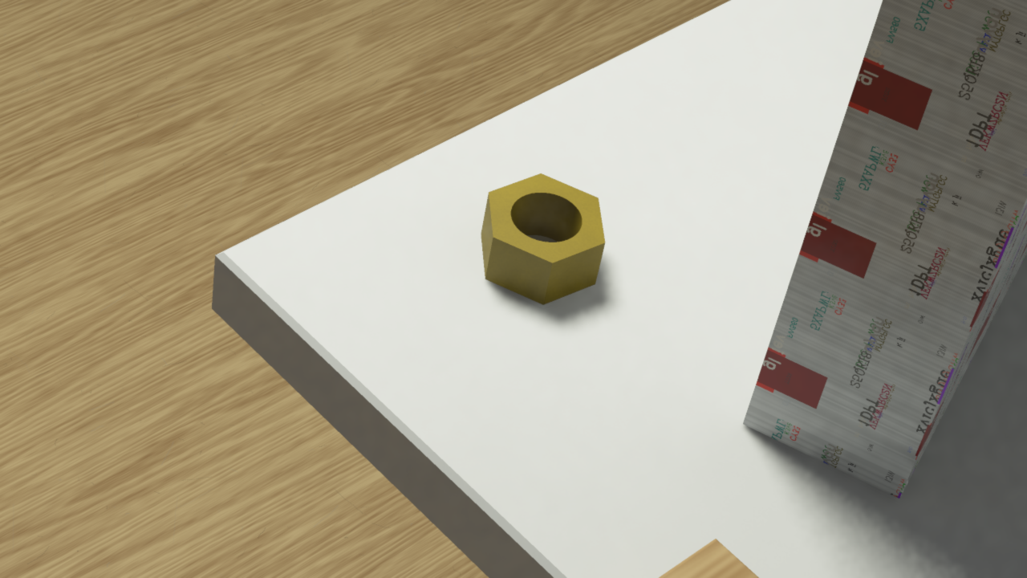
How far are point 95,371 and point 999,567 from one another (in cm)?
101.0

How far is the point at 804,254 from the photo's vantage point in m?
0.65

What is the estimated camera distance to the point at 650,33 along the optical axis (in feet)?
6.42

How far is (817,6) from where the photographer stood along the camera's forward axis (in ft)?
2.87

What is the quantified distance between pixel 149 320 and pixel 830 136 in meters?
0.90

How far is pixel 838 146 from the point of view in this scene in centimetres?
61.9

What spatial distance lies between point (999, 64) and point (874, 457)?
0.16 meters

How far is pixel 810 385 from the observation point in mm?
680

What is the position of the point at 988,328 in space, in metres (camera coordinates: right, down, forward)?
(0.167, 0.014, 0.755)

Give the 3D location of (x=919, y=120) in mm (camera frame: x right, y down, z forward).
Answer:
(113, -47, 601)

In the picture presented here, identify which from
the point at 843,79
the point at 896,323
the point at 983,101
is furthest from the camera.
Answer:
the point at 843,79

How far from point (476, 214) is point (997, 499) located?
0.20 meters

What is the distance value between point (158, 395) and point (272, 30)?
0.44 metres

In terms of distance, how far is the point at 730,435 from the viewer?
0.70 meters

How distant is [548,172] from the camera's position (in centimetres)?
78.0

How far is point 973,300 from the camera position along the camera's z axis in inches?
24.78

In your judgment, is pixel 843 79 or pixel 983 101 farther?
pixel 843 79

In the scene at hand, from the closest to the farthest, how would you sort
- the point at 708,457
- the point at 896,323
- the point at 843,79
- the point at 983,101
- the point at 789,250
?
1. the point at 983,101
2. the point at 896,323
3. the point at 708,457
4. the point at 789,250
5. the point at 843,79

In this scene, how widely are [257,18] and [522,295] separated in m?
1.21

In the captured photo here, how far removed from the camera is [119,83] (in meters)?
1.81

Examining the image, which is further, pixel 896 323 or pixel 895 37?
pixel 896 323

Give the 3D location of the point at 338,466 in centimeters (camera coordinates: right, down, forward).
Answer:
(-12.6, 12.8, 154.6)

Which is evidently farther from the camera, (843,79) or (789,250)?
(843,79)
